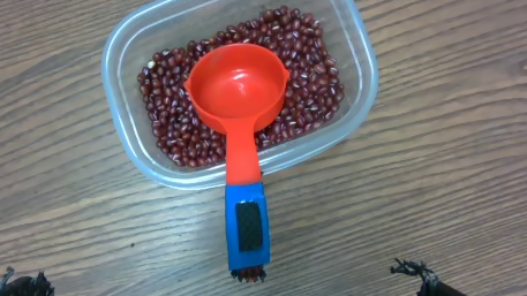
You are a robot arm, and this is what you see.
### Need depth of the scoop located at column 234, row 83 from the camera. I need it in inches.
About 10.5 in.

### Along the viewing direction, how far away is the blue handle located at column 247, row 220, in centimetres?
About 19.9 cm.

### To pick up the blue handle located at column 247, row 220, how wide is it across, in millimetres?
About 22 mm.

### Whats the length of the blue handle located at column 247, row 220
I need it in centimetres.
About 4.3 cm.

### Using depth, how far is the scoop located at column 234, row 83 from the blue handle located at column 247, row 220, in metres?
About 0.110 m.

